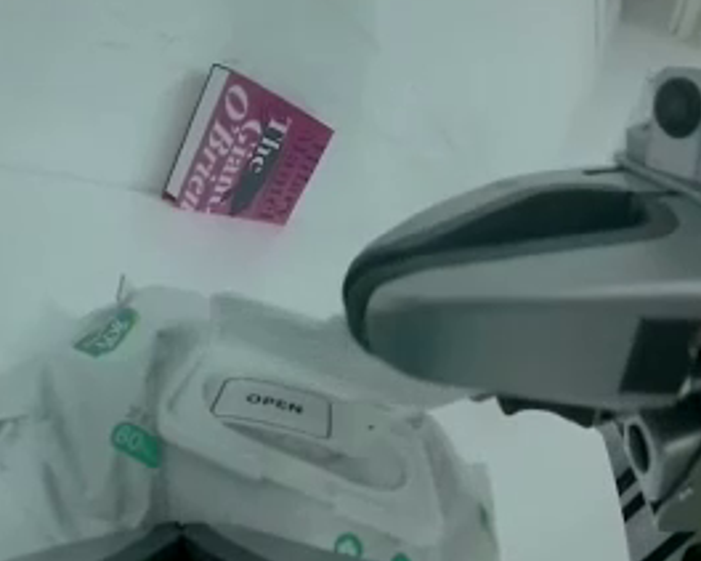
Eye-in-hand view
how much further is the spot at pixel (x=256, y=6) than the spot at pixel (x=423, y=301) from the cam 33.9 cm
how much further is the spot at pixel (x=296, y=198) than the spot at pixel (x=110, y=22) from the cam 33.9 cm
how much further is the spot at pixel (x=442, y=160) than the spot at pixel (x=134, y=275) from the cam 86.4 cm
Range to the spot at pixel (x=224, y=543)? 8.6 cm
